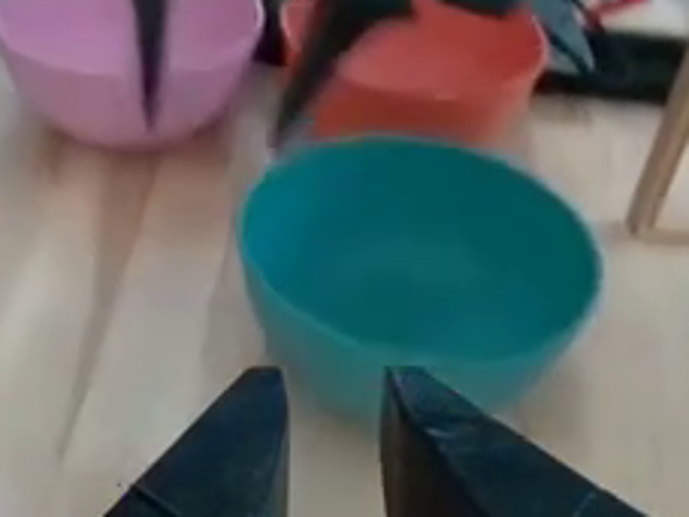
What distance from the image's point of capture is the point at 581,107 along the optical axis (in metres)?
0.656

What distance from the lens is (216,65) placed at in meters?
0.507

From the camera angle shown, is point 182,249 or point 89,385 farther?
point 182,249

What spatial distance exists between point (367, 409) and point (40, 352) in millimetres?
146

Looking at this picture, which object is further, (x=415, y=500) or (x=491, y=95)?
(x=491, y=95)

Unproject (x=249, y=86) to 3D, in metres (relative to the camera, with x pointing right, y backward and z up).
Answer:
(-0.062, -0.629, 0.111)

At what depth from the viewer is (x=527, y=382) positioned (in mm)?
409

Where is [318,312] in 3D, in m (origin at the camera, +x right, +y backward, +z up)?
(-0.013, -0.465, -0.025)

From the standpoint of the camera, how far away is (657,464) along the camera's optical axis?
1.399 ft

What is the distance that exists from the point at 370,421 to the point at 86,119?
225mm

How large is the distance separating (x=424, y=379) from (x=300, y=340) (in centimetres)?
28.9

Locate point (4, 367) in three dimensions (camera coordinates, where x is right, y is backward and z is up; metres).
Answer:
(-0.149, -0.418, -0.047)

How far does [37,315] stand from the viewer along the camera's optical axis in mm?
444

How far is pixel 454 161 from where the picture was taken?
48.0 centimetres

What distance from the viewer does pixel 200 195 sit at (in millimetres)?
533

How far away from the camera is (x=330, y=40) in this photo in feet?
1.186

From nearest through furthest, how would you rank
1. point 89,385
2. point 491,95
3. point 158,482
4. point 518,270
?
point 158,482, point 89,385, point 518,270, point 491,95

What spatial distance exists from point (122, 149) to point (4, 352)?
15.4 centimetres

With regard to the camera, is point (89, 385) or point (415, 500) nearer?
point (415, 500)

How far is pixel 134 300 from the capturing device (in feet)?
1.514

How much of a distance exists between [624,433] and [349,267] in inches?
5.69

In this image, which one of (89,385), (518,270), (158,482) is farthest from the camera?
(518,270)

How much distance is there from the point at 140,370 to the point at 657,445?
0.225m
